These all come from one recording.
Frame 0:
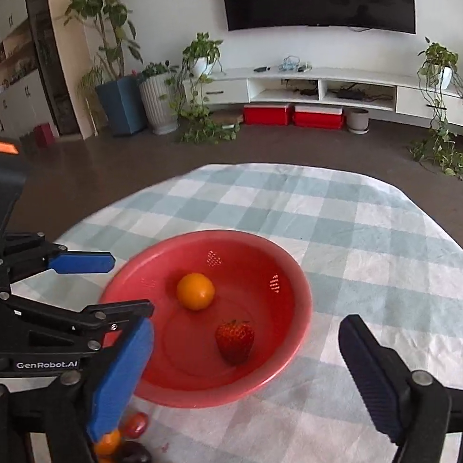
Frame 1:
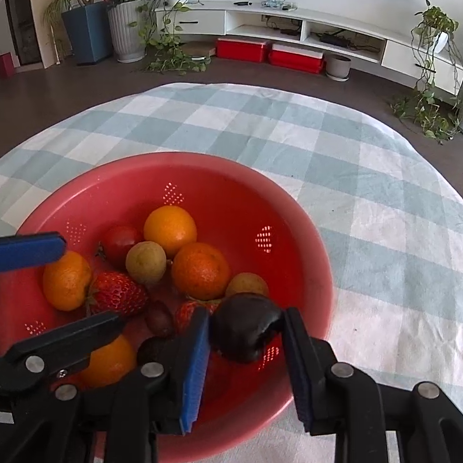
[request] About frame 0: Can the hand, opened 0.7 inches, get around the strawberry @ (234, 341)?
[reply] nope
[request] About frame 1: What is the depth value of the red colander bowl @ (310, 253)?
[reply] 6.1 inches
